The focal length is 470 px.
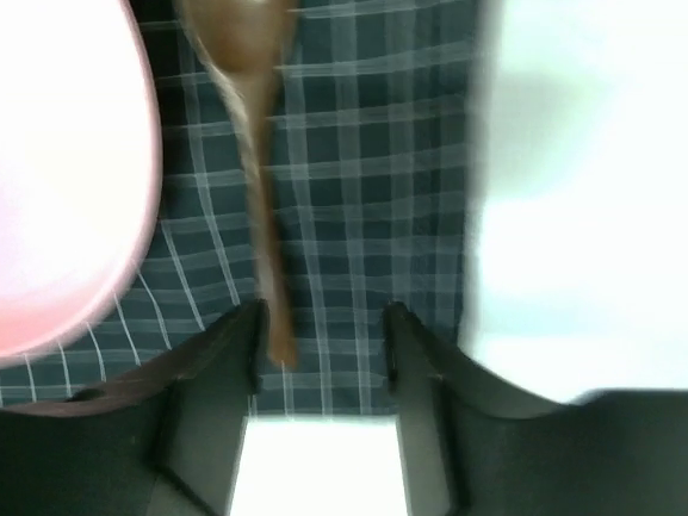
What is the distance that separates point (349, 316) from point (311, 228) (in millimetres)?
43

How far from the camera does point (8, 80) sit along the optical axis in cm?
15.3

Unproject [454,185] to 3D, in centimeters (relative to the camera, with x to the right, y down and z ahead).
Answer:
(3.9, -2.6, 16.4)

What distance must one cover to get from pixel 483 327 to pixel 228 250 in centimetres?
11.3

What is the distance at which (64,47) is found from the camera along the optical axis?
146mm

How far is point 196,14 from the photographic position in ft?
0.452

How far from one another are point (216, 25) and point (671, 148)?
0.160 metres

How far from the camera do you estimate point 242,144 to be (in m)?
0.157

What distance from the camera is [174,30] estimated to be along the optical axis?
144mm

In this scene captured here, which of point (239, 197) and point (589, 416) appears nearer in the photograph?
point (589, 416)

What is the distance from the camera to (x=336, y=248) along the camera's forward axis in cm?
17.7

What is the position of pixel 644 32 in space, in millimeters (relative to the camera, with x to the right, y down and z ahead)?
(95, -72, 147)

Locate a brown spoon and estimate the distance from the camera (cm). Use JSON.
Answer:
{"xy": [253, 148], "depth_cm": 15.7}

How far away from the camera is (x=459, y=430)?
57 mm

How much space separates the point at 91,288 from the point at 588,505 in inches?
6.89

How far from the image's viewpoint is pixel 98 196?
0.546 ft

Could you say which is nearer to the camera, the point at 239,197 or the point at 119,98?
the point at 119,98

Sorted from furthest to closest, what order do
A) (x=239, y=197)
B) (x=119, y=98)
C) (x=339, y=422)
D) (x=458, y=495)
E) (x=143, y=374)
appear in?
(x=339, y=422) > (x=239, y=197) > (x=119, y=98) > (x=143, y=374) > (x=458, y=495)
